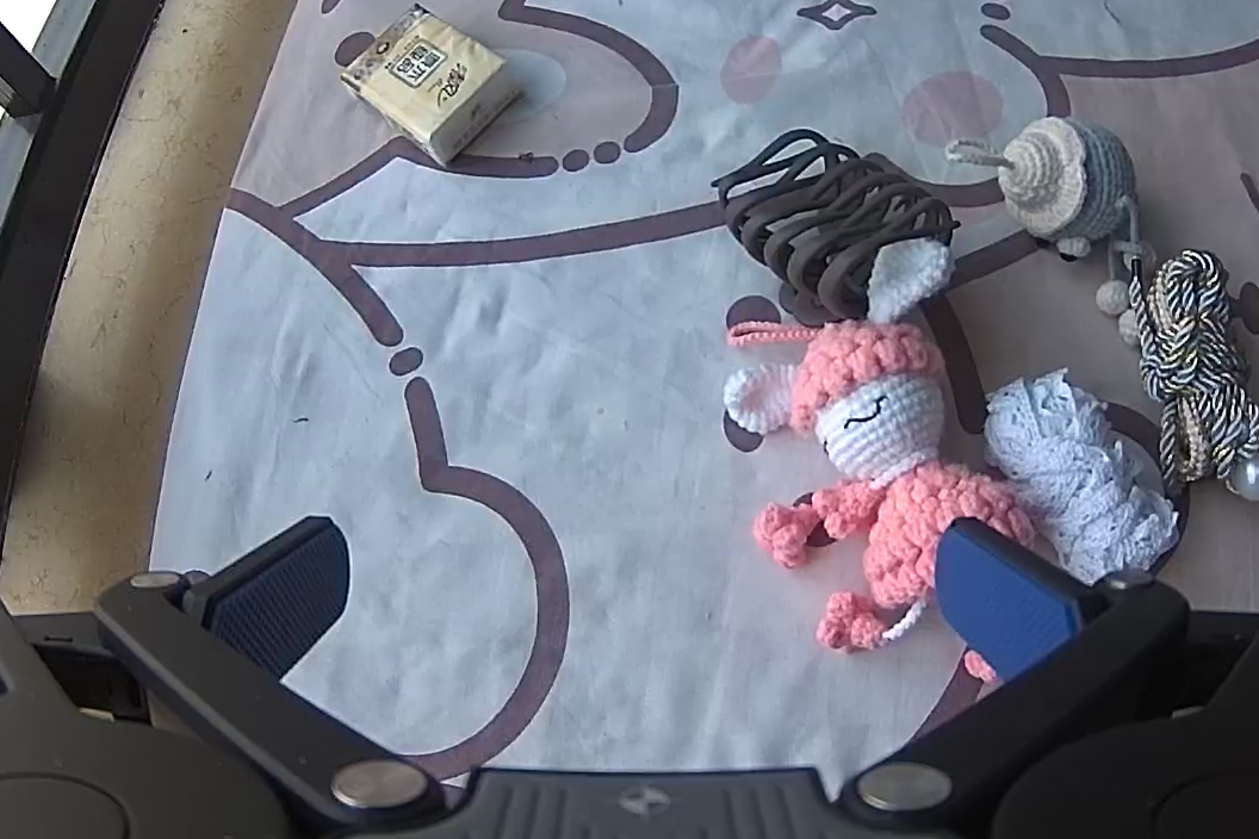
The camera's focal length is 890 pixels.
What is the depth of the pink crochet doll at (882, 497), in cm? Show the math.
Physical size ≈ 10.4 cm
Endpoints: (829, 325), (919, 615)
Size in pixels = √((919 - 829)² + (615 - 325)²) = 304 px
Depth = focal length × physical size / size in pixels = 890 × 10.4 / 304 = 30.4 cm
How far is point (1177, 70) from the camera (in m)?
0.379
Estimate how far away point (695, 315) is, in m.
0.354
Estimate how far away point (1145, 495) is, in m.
0.268
